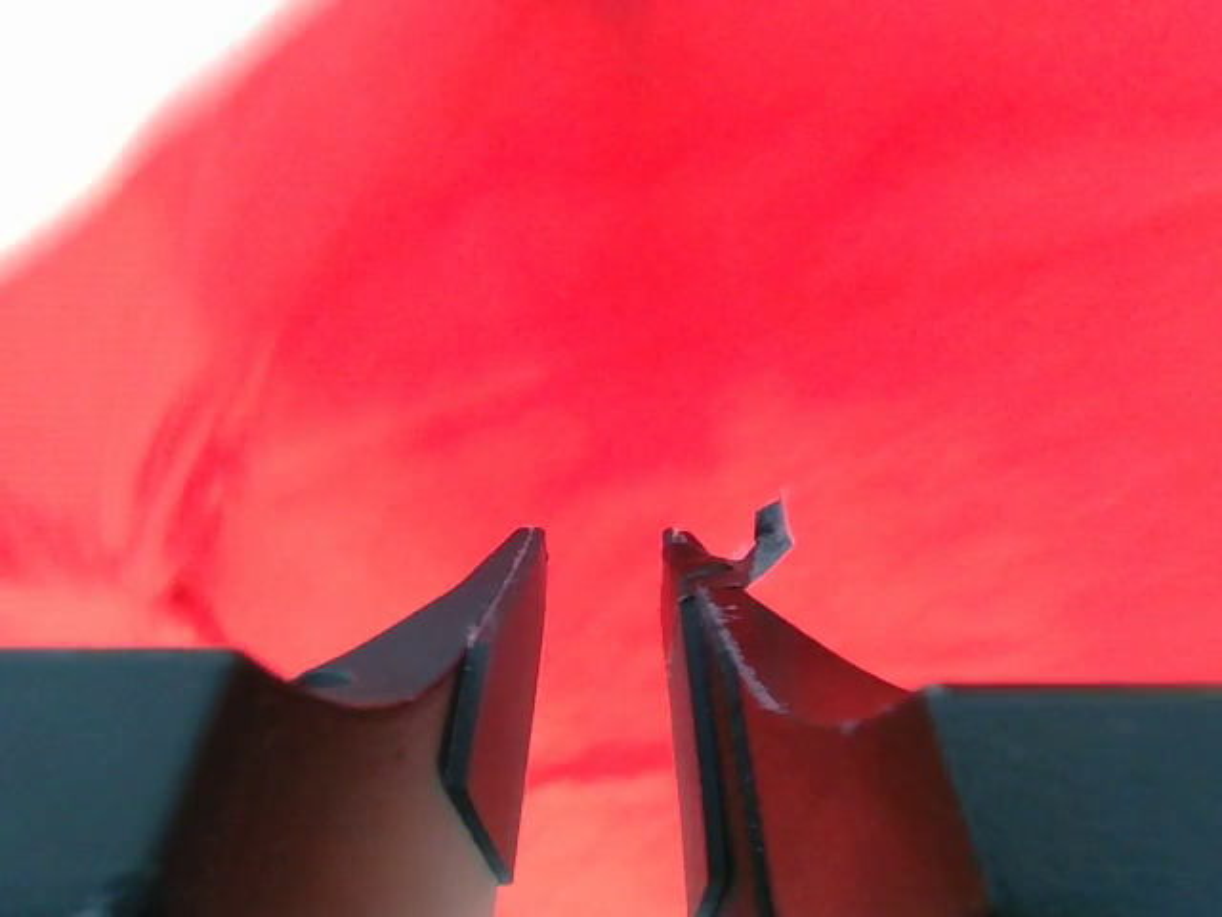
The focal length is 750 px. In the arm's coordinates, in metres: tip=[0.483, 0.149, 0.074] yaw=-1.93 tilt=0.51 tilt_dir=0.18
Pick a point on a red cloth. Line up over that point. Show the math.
Red cloth: pixel (604, 276)
Where the gripper would land: (660, 441)
Gap right in the picture ≈ -0.015 m
Gap up in the picture ≈ 0.042 m
Picture right, in the arm's axes = (cos(yaw), sin(yaw)) = (cos(-1.93), sin(-1.93)) = (-0.352, -0.936)
Picture up, in the arm's axes = (-sin(yaw), cos(yaw)) = (0.936, -0.352)
Move = gap right * picture right + gap up * picture up = -0.015 * (-0.352, -0.936) + 0.042 * (0.936, -0.352) = (0.045, -0.001) m
New position = tip + move = (0.483, 0.149) + (0.045, -0.001) = (0.528, 0.148) m
Length of the move = sqrt(0.045^2 + (-0.001)^2) = 0.045 m
Lined up to begin with (within 0.02 m)? 0.045 >= 0.02, so no
